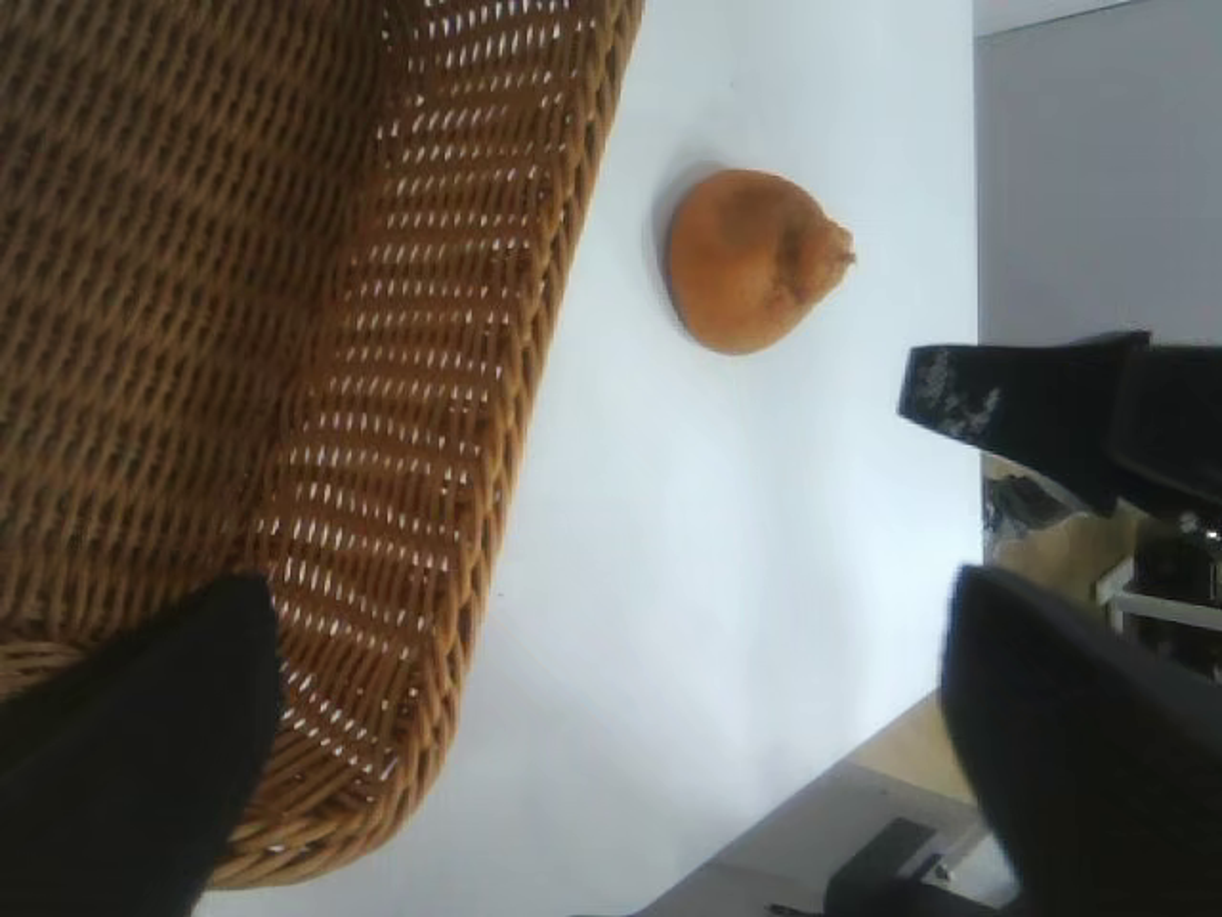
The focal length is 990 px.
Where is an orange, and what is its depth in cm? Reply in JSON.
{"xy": [749, 260], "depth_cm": 43.7}
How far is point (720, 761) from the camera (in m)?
0.509
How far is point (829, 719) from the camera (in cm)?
58.4
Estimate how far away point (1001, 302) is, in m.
1.078
